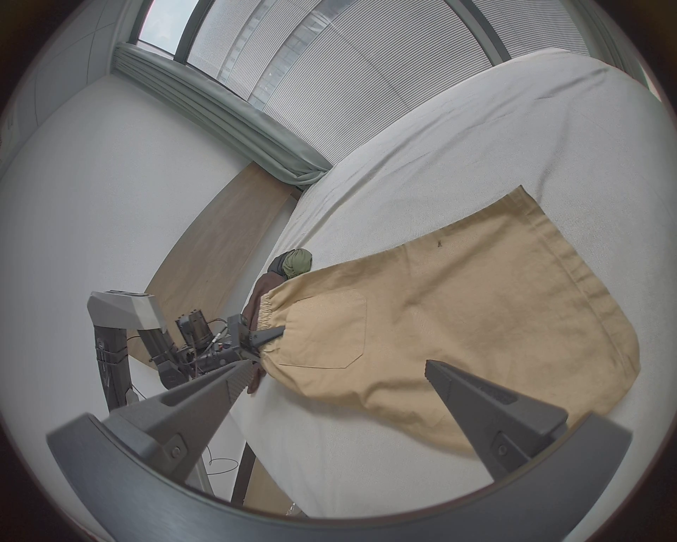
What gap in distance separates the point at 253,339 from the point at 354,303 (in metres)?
0.191

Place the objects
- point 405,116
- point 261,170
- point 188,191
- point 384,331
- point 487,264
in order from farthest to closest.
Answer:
point 261,170 → point 188,191 → point 405,116 → point 384,331 → point 487,264

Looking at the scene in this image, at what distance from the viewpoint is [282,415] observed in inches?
11.27

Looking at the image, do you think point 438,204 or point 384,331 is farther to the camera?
point 438,204

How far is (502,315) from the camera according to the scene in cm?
14.1

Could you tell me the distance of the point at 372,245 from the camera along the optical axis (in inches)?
14.52

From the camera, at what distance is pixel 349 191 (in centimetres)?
61.6

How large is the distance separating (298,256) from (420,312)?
42.4 cm

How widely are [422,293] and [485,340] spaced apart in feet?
0.318

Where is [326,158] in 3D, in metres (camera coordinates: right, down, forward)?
(-0.083, -0.836, 1.230)

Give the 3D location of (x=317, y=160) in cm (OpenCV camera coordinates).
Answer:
(-15.0, -80.3, 119.7)

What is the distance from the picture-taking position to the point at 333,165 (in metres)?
1.267

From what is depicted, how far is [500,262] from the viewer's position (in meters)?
0.165

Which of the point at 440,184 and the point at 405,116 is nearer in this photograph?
the point at 440,184

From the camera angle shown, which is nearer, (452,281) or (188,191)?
(452,281)

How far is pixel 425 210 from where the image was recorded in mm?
304

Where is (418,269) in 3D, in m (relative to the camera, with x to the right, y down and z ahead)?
(0.110, -0.003, 0.239)

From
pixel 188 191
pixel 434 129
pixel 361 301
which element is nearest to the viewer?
pixel 361 301

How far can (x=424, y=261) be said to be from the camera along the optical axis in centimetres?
23.6

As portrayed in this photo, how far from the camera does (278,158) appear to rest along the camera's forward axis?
1.133 metres

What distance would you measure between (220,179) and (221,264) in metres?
0.612

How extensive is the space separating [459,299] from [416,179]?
0.307 metres

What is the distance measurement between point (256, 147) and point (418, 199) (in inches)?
49.61
